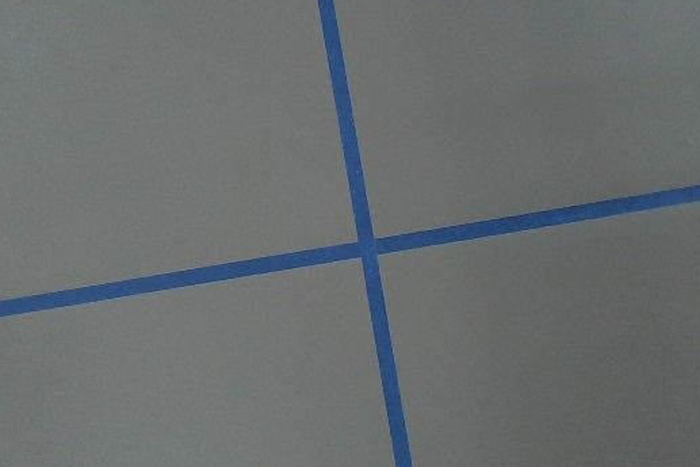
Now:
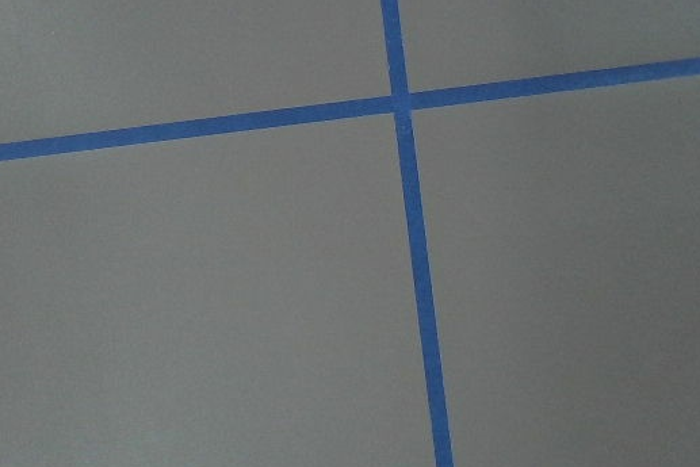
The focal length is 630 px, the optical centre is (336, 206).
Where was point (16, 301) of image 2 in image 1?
[17, 447]
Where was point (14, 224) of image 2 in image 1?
[13, 374]
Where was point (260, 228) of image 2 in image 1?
[242, 370]
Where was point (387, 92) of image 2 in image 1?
[355, 239]
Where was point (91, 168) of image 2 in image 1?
[83, 320]
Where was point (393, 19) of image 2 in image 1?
[356, 171]
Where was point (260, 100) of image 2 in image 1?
[237, 251]
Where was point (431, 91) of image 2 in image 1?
[395, 236]
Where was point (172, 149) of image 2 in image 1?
[157, 299]
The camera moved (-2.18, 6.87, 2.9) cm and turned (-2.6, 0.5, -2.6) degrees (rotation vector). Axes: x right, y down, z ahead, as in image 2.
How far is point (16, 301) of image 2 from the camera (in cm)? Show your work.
Same point in image 1: (17, 447)
Lens distortion: small
Corrected for the turn = (17, 447) rotated by (2.6, -0.5, 2.6) degrees = (5, 401)
Shift in y = 401 − 301 = 100 px
Pixels from centre = 401 − 206 = 195 px
Depth = (focal length × move down − pixels from centre × move ahead) ÷ shift = (630 × 6.87 − 195 × 2.9) ÷ 100 = (4328.1 − 565.5) ÷ 100 = 3762.6 ÷ 100 = 37.6 cm
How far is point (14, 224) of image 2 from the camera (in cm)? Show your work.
Same point in image 1: (13, 374)
Lens distortion: small
Corrected for the turn = (13, 374) rotated by (2.6, -0.5, 2.6) degrees = (3, 330)
Shift in y = 330 − 224 = 106 px
Pixels from centre = 330 − 206 = 124 px
Depth = (focal length × move down − pixels from centre × move ahead) ÷ shift = (630 × 6.87 − 124 × 2.9) ÷ 106 = (4328.1 − 359.6) ÷ 106 = 3968.5 ÷ 106 = 37.4 cm
